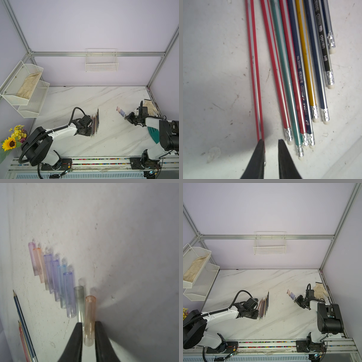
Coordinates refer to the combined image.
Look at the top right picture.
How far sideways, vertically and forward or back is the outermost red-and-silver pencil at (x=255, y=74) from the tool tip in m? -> 0.017 meters left, then 0.055 meters up, then 0.031 meters forward
